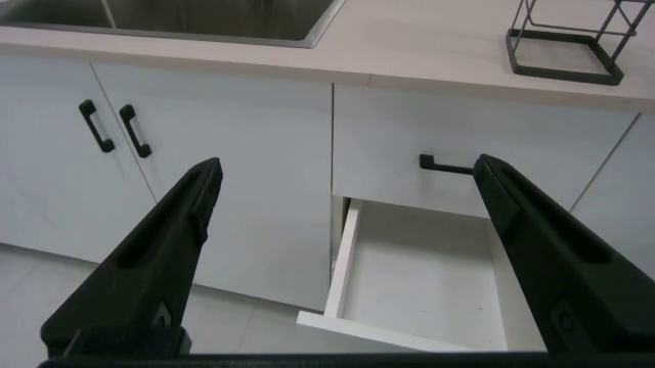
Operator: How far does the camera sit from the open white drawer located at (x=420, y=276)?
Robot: Close to 68.3 centimetres.
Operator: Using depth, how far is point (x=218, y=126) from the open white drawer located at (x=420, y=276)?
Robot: Roughly 48.1 centimetres in a straight line.
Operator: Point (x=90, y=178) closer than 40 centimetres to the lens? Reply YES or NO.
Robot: NO.
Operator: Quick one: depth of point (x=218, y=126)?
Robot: It's 55.2 centimetres away.
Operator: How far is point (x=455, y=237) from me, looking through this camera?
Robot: 75.1 centimetres.
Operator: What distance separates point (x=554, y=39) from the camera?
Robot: Roughly 51.5 centimetres from the viewpoint.
